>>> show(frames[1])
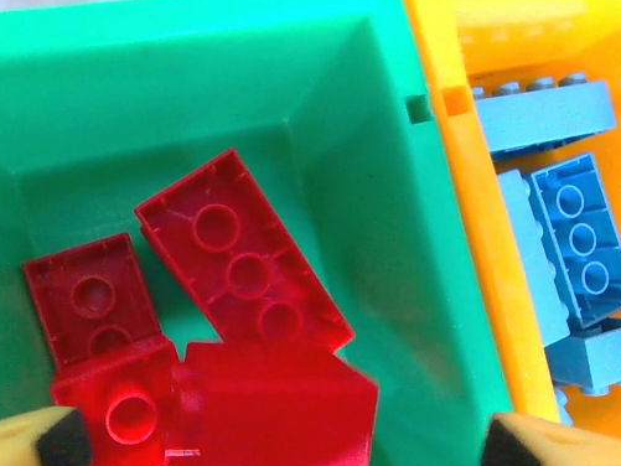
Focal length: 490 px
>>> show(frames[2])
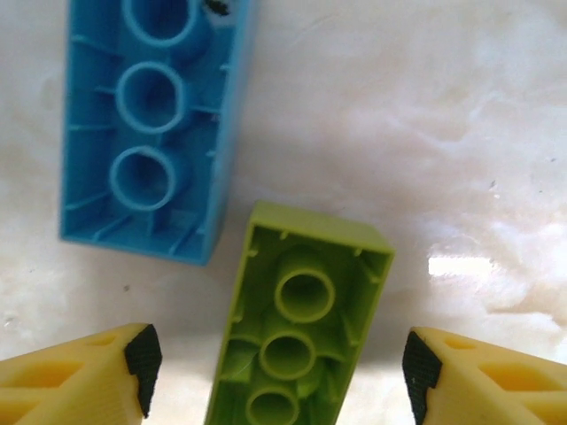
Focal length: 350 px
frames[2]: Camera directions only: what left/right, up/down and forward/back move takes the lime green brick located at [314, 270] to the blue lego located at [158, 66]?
Left by 3.1 cm / up by 4.0 cm / back by 1.2 cm.
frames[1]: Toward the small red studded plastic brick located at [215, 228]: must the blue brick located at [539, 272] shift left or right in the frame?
Left.
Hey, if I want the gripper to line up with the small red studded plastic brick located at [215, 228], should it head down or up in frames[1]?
Up.
